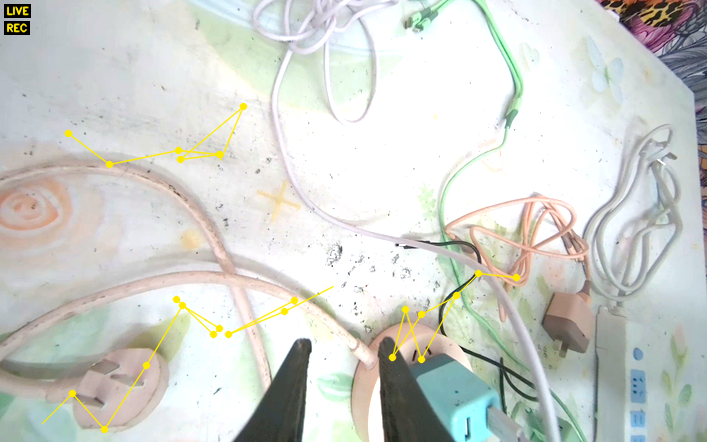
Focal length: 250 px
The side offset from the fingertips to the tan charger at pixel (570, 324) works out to 24 centimetres right.
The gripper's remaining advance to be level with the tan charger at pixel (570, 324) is 12 centimetres.
